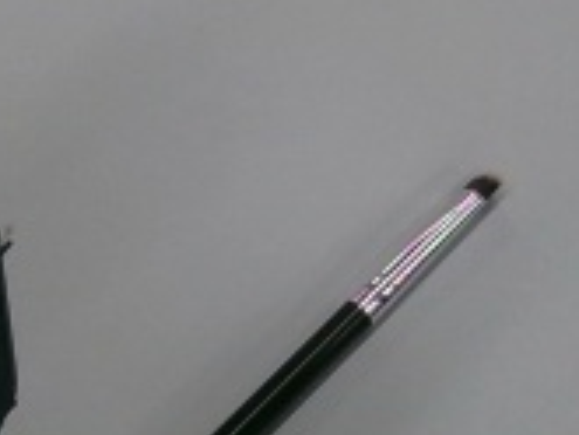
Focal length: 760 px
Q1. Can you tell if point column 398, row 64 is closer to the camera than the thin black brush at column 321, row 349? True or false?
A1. False.

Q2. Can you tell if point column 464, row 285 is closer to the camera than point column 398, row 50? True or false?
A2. True.

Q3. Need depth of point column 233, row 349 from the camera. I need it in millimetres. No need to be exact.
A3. Approx. 172 mm.

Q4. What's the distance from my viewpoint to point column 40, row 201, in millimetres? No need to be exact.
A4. Approx. 190 mm.

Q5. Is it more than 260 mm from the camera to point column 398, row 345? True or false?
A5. False.

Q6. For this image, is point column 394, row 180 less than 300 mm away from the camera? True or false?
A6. True.

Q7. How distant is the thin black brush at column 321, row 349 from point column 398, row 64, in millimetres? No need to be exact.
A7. Approx. 84 mm.

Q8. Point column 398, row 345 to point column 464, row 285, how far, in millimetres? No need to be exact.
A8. Approx. 22 mm.

